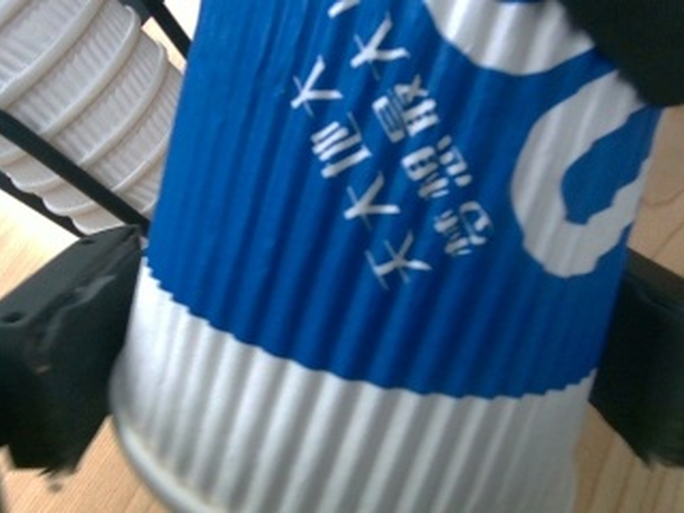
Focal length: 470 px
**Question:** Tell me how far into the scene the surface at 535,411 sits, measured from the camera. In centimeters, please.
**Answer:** Around 6.2 centimetres.

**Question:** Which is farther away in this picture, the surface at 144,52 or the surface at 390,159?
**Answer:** The surface at 144,52 sits farther back.

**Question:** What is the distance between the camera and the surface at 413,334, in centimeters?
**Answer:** Maybe 5.5 centimetres.

